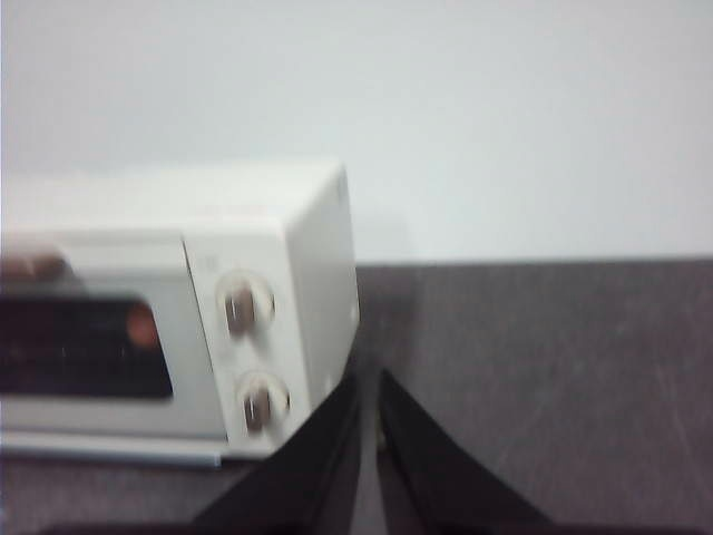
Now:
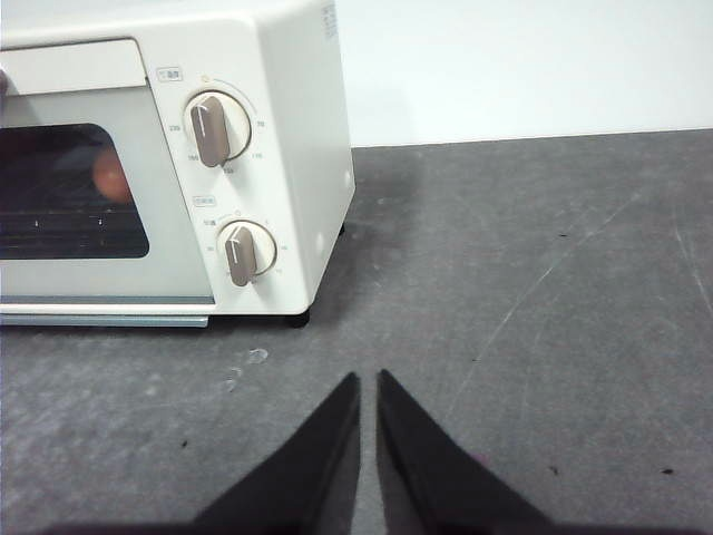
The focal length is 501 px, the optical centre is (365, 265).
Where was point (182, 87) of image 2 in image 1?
[217, 274]
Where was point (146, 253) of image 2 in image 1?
[170, 400]
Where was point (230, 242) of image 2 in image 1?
[249, 400]
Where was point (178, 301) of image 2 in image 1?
[195, 442]
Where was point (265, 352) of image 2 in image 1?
hidden
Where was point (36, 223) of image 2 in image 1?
[73, 369]
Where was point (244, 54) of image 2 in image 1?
[273, 252]
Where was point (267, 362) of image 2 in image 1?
hidden
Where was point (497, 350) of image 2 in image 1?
hidden
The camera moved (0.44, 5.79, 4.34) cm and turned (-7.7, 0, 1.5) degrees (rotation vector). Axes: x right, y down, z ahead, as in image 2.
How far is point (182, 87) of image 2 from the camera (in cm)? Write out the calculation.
Match in image 1: (217, 274)
Lens distortion: small
Without the rotation = (217, 274) rotated by (7.7, 0, -1.5) degrees = (215, 210)
Parallax in y = 210 - 87 = 123 px
Pixels from centre = 210 - 265 = -55 px
Depth = (focal length × move down - pixels from centre × move ahead) / parallax = (501 × 5.79 - (-55) × 4.34) / 123 = (2900.79 - (-238.7)) / 123 = 3139.49 / 123 = 25.5 cm
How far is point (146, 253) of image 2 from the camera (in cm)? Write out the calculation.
Match in image 1: (170, 400)
Lens distortion: small
Without the rotation = (170, 400) rotated by (7.7, 0, -1.5) degrees = (178, 335)
Parallax in y = 335 - 253 = 82 px
Pixels from centre = 335 - 265 = 70 px
Depth = (focal length × move down - pixels from centre × move ahead) / parallax = (501 × 5.79 - 70 × 4.34) / 82 = (2900.79 - 303.8) / 82 = 2596.99 / 82 = 31.7 cm
